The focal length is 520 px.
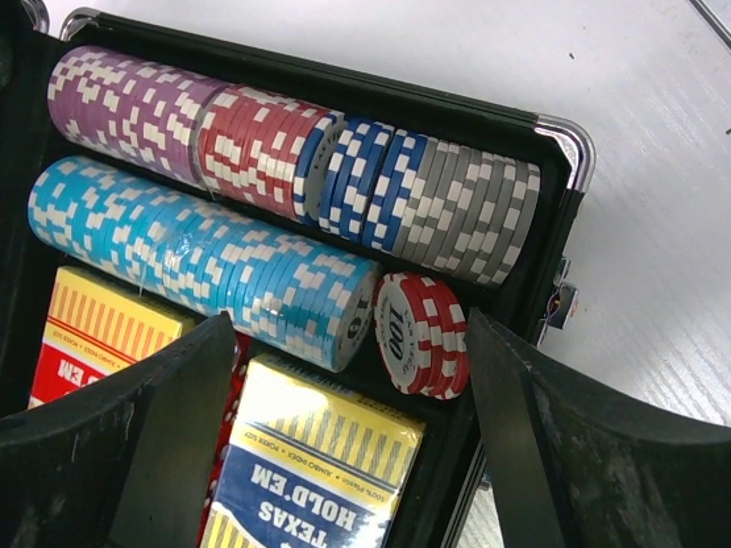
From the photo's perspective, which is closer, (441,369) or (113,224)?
(441,369)

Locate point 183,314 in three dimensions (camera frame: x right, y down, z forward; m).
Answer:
(-0.071, 0.016, 0.204)

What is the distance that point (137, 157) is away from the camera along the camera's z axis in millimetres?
186

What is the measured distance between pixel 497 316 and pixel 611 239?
0.184ft

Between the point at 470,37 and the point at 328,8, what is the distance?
5.9 cm

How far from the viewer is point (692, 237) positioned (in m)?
0.165

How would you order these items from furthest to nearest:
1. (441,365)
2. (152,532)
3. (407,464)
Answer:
(407,464) > (441,365) > (152,532)

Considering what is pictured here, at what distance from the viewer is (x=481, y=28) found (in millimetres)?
182

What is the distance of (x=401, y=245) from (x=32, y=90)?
0.162 meters

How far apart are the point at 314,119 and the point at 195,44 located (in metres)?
0.059

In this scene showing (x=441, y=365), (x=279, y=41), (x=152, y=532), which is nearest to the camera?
(x=152, y=532)

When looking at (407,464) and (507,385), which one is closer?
(507,385)

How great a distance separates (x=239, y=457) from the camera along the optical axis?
190 mm

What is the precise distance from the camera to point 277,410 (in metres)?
0.183

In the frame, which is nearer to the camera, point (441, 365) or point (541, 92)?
point (441, 365)

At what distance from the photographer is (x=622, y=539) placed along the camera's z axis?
63 mm

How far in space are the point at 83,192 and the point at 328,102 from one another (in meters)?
0.098

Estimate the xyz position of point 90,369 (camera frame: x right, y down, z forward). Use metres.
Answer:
(-0.113, 0.039, 0.212)

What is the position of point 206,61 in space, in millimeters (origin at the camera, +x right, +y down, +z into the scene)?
(-58, -77, 185)

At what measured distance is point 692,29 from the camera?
16.1 cm

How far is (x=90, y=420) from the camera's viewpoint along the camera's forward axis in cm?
7.7

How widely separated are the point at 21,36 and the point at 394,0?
14.5cm

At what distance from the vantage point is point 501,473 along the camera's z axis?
11.1cm
